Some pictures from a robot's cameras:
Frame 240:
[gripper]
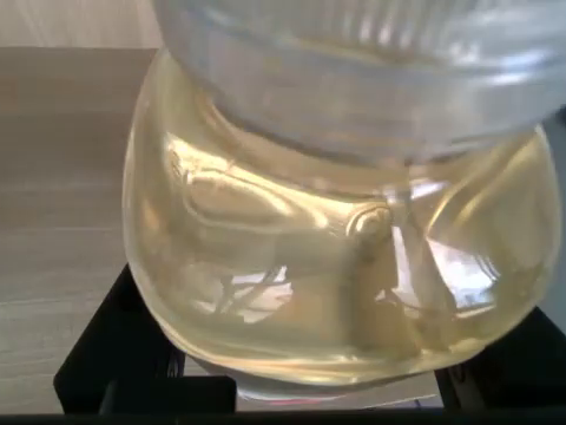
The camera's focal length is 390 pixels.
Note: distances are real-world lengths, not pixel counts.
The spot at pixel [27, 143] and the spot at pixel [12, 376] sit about 25.1 cm from each other.
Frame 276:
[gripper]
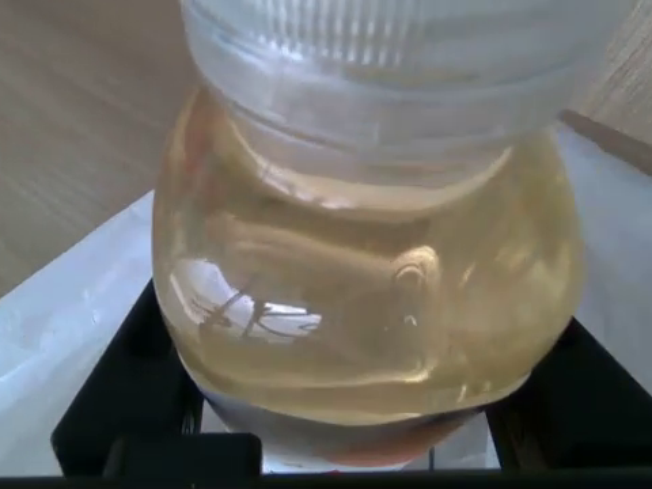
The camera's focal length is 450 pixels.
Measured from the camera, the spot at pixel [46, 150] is 29.5 cm away.
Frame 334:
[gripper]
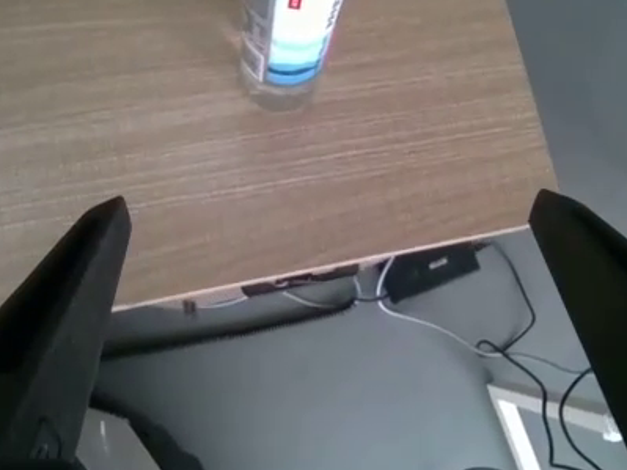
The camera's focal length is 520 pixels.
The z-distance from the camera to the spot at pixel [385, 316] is 108.8 cm.
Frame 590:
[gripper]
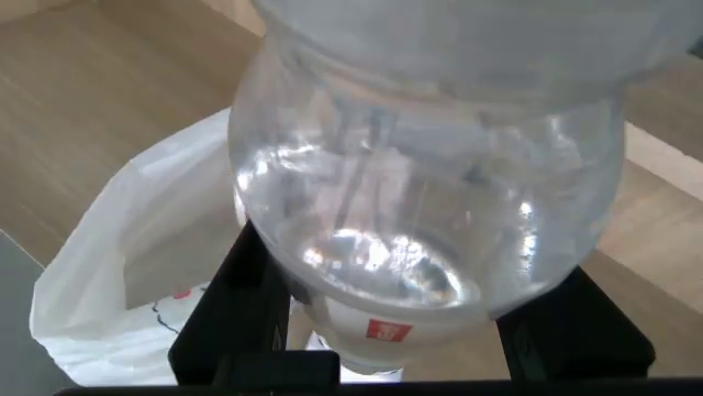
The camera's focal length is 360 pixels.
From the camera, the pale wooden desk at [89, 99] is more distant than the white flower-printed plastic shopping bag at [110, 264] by 16.7 cm.
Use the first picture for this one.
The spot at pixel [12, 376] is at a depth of 30.4 cm.
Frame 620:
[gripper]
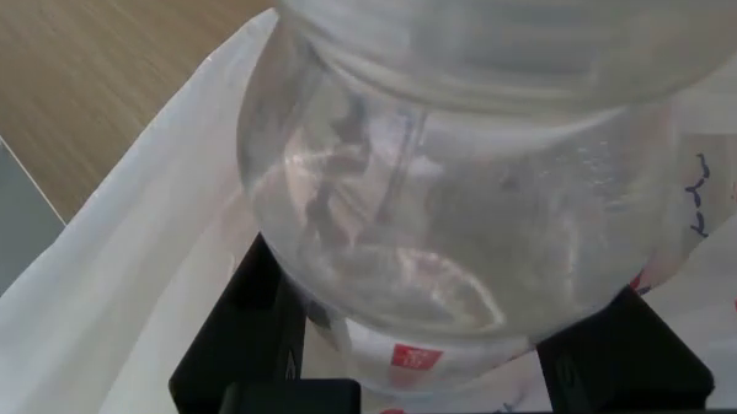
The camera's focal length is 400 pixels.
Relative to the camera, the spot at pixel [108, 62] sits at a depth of 31.5 cm.
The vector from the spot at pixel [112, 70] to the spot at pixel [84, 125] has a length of 6.2 cm.
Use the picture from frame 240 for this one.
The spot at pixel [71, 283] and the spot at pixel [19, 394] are 9.8 cm apart.
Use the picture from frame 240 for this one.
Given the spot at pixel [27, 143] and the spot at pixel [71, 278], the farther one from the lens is the spot at pixel [27, 143].
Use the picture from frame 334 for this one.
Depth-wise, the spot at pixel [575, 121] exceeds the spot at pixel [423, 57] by 89.1 cm.
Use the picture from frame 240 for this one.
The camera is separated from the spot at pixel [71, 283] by 35.0 cm.
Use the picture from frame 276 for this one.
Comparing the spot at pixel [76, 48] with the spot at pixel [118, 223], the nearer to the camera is the spot at pixel [118, 223].
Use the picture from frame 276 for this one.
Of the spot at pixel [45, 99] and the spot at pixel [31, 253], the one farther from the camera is the spot at pixel [45, 99].
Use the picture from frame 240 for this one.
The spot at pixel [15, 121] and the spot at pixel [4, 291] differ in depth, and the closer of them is the spot at pixel [4, 291].
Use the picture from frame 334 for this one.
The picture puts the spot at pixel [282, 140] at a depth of 34.9 cm.
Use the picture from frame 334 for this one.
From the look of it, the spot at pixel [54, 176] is 32.3 cm from the camera.
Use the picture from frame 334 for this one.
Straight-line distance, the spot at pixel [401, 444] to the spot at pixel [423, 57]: 87.2 cm.
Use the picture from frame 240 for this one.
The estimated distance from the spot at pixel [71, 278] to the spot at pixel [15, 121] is 21.6 cm.
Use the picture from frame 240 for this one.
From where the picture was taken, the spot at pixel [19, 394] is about 29.9 cm away.
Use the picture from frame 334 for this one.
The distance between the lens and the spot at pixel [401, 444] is 104.0 cm.
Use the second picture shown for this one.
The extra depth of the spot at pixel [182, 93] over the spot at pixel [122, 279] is 8.5 cm.
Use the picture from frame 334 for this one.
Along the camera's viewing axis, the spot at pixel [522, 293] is 114.9 cm out.
